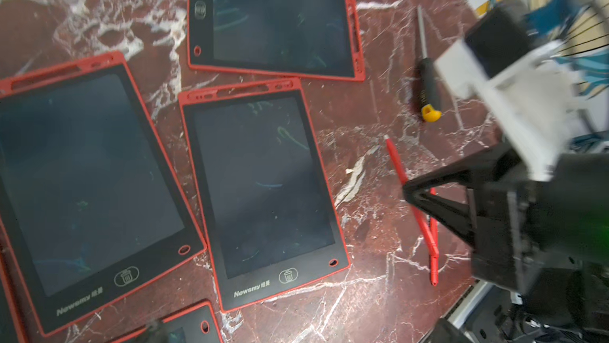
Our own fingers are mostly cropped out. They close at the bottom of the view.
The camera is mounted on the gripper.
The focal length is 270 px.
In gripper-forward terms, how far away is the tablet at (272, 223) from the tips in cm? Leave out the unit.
17.6
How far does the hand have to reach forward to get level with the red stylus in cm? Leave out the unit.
20.5
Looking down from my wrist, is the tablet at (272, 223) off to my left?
Yes
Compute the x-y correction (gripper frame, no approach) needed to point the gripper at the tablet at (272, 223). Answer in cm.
left by 2.9; down by 8.2
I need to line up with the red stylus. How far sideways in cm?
right by 15.9
